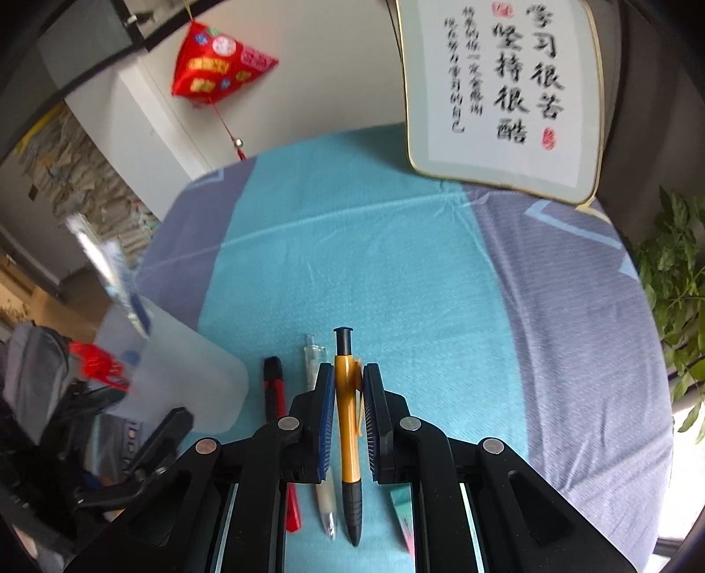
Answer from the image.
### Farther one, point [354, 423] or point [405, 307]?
Point [405, 307] sits farther back.

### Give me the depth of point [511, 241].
18.2cm, roughly.

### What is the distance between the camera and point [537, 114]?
Close to 14.9cm.

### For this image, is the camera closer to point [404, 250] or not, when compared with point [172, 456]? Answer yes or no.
no

